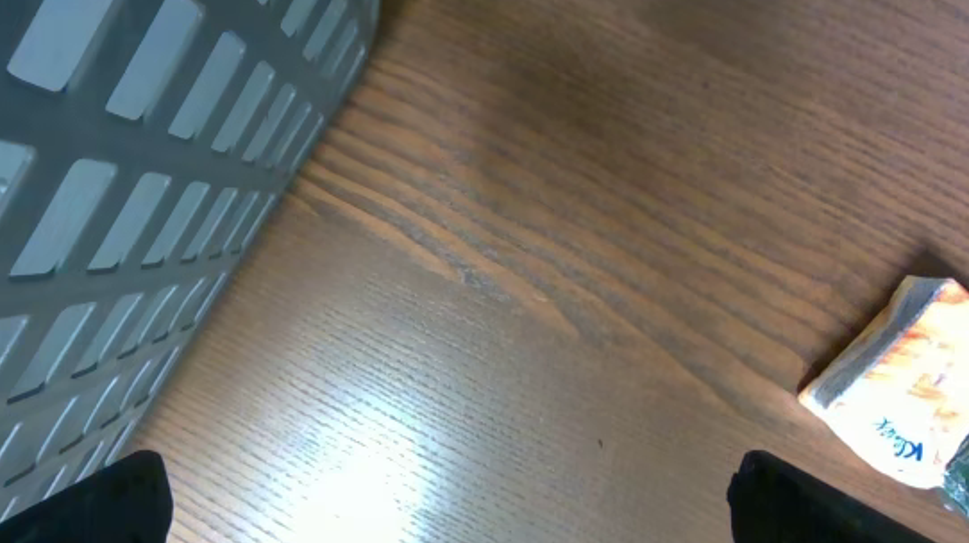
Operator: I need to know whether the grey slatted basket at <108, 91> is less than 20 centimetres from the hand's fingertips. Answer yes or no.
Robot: Yes
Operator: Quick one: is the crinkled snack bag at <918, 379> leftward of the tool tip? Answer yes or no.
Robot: No
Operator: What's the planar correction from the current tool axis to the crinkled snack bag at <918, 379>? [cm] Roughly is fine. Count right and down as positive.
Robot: (19, 6)
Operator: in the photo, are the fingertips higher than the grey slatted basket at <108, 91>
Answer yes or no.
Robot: No
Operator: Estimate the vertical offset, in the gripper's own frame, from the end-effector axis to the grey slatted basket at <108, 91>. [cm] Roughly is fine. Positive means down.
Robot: -6
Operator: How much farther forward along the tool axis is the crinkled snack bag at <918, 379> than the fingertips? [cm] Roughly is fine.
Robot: 12
